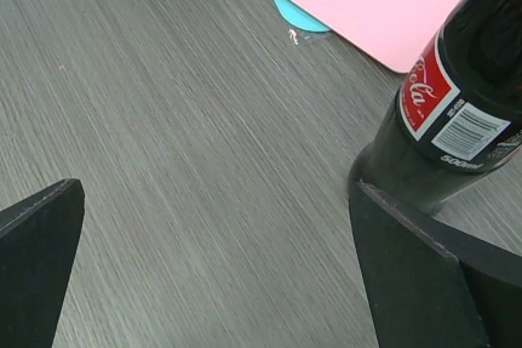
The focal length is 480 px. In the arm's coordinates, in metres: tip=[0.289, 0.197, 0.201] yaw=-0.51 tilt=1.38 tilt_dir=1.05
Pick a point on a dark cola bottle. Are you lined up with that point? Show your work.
Dark cola bottle: pixel (521, 50)
Going straight down, the gripper lands at: (213, 301)
Error right in the image ≈ 0.107 m
Error up in the image ≈ 0.049 m
Image right, in the arm's axes = (cos(yaw), sin(yaw)) = (cos(-0.51), sin(-0.51)) = (0.873, -0.488)
Image up, in the arm's axes = (-sin(yaw), cos(yaw)) = (0.488, 0.873)
Move = error right × image right + error up × image up = 0.107 × (0.873, -0.488) + 0.049 × (0.488, 0.873) = (0.117, -0.009) m
Target = tip + move = (0.289, 0.197) + (0.117, -0.009) = (0.406, 0.188) m
Length of the move = √(0.117² + (-0.009)²) = 0.117 m
Lined up (within 0.02 m)? 0.117 ≥ 0.02, so no
